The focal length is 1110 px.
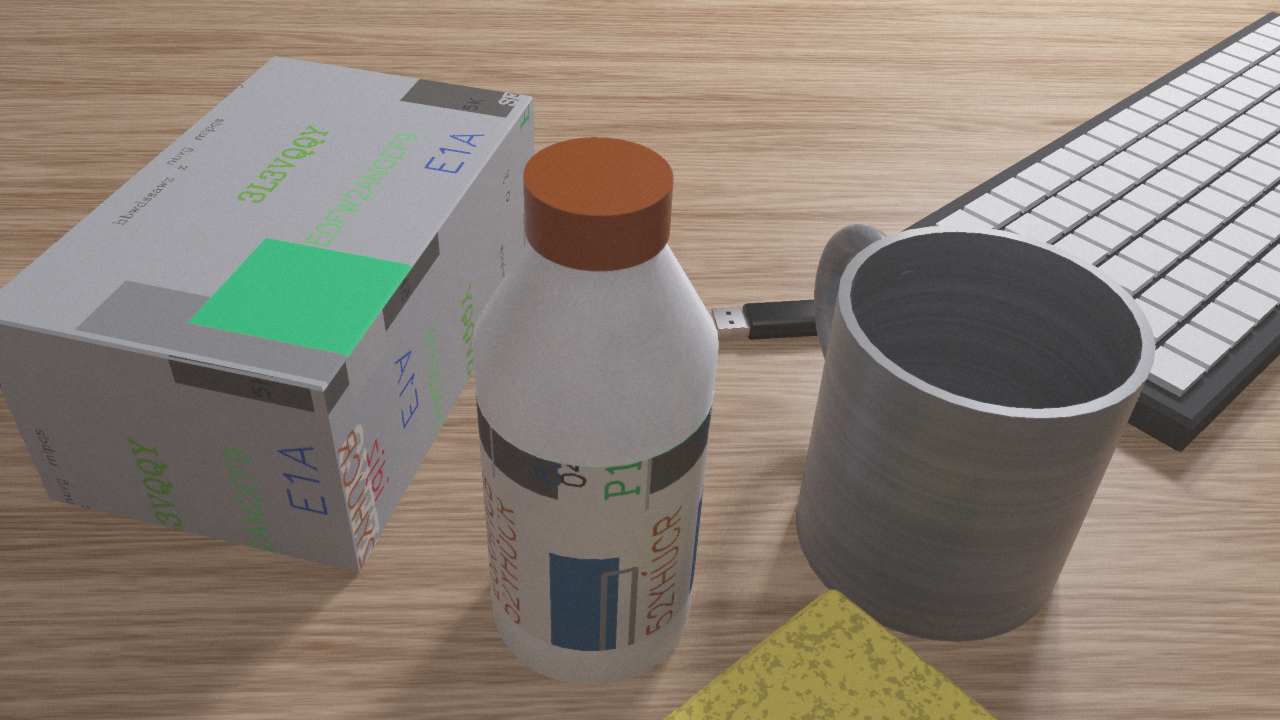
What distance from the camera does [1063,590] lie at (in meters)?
0.319

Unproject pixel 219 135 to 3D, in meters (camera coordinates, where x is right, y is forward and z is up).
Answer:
(-0.135, 0.358, 0.072)

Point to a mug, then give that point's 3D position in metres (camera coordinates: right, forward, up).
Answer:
(941,465), at (0.072, 0.265, -0.025)

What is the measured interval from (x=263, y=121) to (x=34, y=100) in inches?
8.62

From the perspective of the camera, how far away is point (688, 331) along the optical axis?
0.236m

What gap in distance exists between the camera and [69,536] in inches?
12.61

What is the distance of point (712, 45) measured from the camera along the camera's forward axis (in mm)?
587

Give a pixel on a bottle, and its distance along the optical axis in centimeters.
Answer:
(594, 418), 22.8 centimeters

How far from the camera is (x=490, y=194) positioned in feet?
1.189

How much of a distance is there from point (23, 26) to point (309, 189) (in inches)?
13.51

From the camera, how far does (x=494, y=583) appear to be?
0.287 m

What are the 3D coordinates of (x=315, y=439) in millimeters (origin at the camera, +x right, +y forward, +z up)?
(-82, 281, -20)

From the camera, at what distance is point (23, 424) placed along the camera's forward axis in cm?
30.9

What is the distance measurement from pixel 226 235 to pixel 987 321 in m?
0.220

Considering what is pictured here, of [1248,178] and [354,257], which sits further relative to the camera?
[1248,178]

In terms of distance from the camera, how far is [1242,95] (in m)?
0.527

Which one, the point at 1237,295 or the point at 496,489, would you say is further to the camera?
the point at 1237,295

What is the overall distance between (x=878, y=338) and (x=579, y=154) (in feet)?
0.433

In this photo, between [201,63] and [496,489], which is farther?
[201,63]
